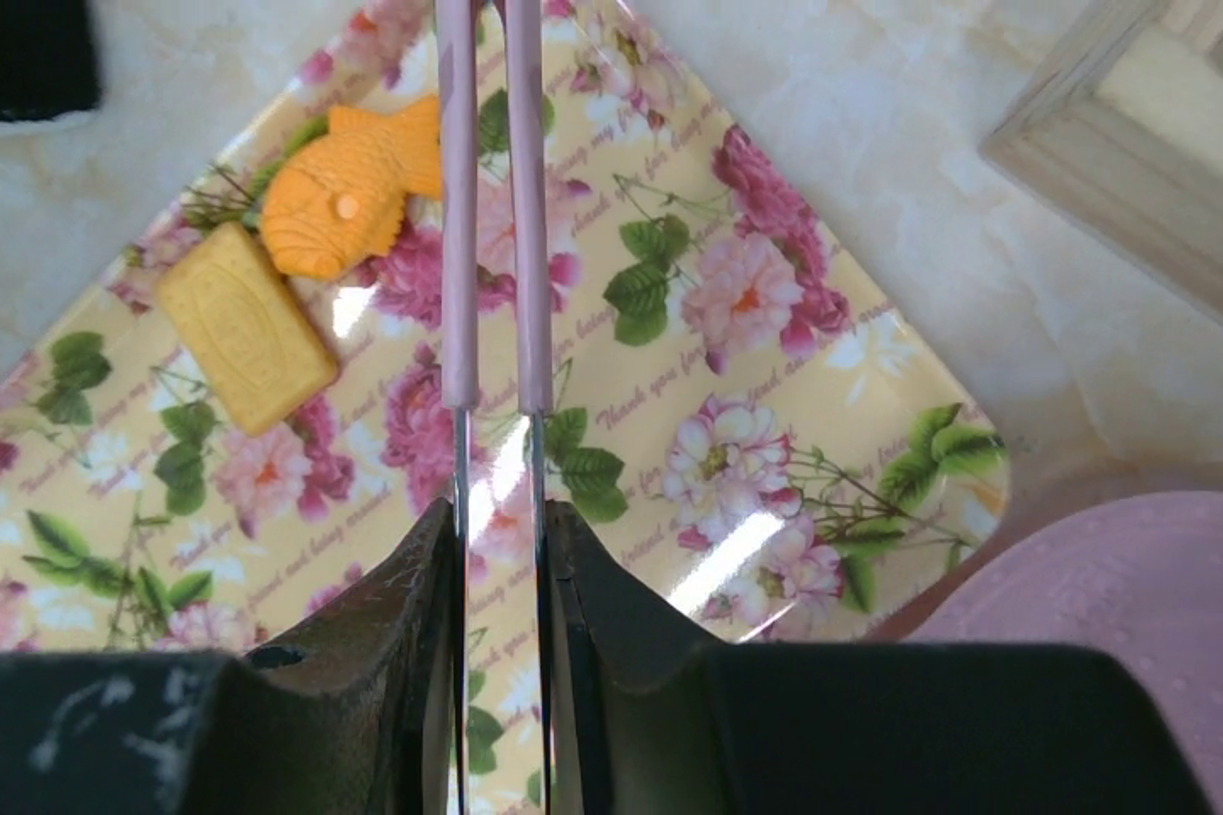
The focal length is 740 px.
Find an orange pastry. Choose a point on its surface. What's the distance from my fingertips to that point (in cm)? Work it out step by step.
Where the fingertips would meet: pixel (509, 513), depth ~ 14.9 cm
Orange pastry: pixel (330, 221), depth ~ 19.9 cm
Ahead = object depth - fingertip depth = 19.9 - 14.9 = 5.0 cm
Right of the fingertips ~ -5.0 cm
Down from the fingertips ~ -7.2 cm
Total distance = sqrt(ahead**2 + right**2 + down**2) = sqrt(5.0**2 + (-5.0)**2 + (-7.2)**2) = 10.1 cm
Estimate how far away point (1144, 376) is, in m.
0.192
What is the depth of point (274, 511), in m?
0.225
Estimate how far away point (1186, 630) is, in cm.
18.8
